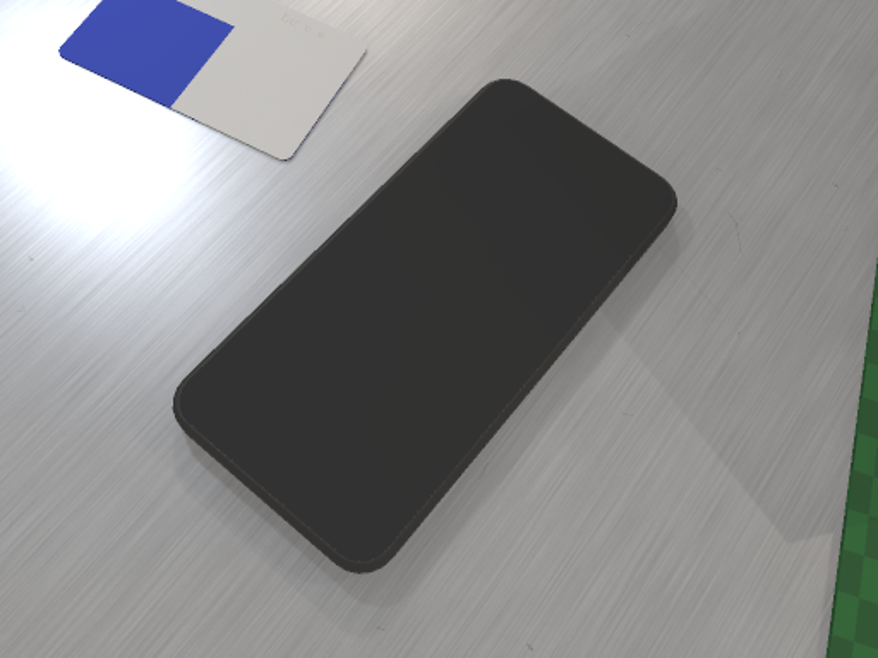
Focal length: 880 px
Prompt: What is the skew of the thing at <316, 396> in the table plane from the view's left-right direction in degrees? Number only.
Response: 51

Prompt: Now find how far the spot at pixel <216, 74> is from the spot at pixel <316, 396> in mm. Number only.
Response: 118

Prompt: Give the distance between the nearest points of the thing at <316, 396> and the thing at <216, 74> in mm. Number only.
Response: 30

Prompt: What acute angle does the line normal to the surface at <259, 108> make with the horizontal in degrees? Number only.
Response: 90

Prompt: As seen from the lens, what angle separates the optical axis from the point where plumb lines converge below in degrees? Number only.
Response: 24

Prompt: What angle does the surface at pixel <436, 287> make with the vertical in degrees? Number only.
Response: 90

